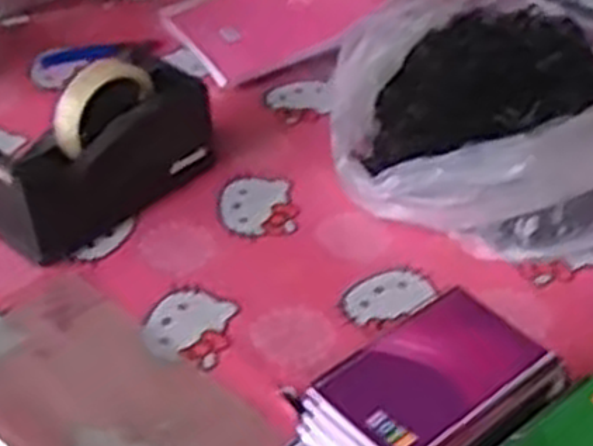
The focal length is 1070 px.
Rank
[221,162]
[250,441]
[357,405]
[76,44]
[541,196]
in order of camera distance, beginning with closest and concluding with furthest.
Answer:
[357,405] < [250,441] < [541,196] < [221,162] < [76,44]

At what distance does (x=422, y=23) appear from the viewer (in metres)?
1.084

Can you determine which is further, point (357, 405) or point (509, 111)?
point (509, 111)

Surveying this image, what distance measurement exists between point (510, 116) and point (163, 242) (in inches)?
13.29

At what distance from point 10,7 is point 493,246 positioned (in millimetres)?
706

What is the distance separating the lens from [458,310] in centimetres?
68.4

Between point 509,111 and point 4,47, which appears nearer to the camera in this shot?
point 509,111

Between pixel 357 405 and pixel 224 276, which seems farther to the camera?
pixel 224 276

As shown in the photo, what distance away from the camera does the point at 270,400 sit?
0.826 metres

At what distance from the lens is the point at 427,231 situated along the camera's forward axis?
0.937 m

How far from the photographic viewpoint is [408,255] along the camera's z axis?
0.922m

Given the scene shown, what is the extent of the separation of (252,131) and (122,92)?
0.589 ft

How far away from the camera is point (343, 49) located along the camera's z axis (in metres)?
1.115

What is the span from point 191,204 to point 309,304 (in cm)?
17.0

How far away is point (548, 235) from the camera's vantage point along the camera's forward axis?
912 mm

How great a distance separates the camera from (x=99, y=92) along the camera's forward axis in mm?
936

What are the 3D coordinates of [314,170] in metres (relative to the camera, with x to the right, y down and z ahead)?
(0.017, -0.050, 1.025)

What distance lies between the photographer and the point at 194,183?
101.5 centimetres

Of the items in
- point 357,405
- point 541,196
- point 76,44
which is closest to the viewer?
point 357,405

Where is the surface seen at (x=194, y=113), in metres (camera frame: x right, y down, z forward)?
(-0.091, -0.099, 0.975)

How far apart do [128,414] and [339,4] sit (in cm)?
61.2

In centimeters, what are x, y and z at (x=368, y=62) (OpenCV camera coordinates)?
(7.2, -15.8, 105.7)

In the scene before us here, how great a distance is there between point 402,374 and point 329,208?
35.7cm
